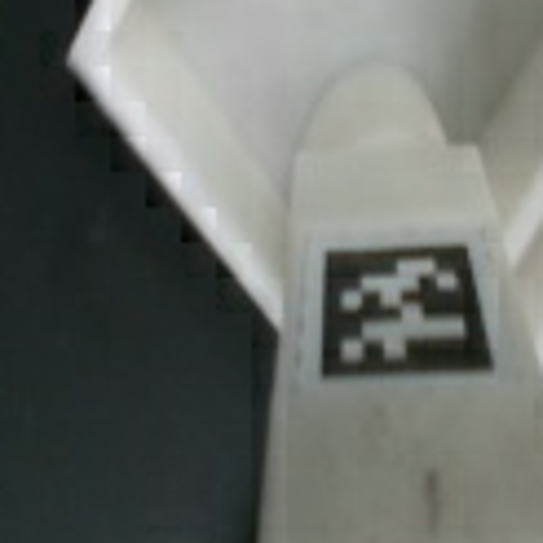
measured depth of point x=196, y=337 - 15.6 cm
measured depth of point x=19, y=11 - 14.0 cm
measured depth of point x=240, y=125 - 14.6 cm
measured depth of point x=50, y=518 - 16.3 cm
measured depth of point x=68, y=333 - 15.4 cm
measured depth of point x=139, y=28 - 13.9 cm
